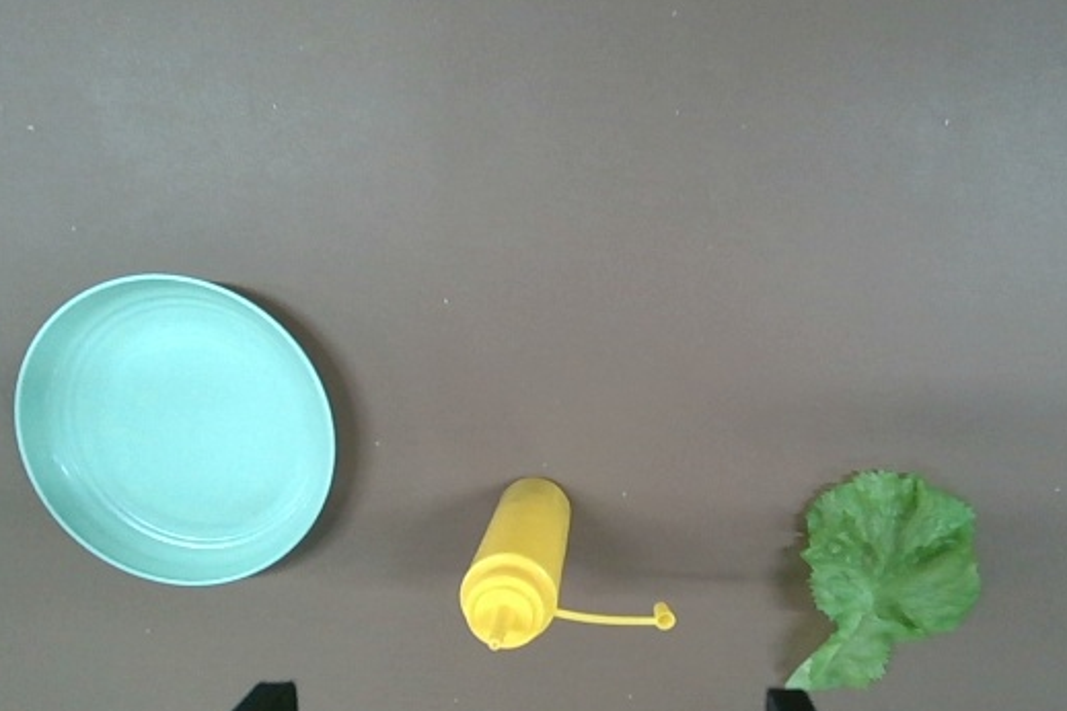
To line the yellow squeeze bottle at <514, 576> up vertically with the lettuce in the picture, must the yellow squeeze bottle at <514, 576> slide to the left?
No
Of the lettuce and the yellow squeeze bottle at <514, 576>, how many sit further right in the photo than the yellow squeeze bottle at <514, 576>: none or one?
One
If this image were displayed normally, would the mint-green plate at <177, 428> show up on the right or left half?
Left
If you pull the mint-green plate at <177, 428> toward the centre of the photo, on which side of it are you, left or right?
Right
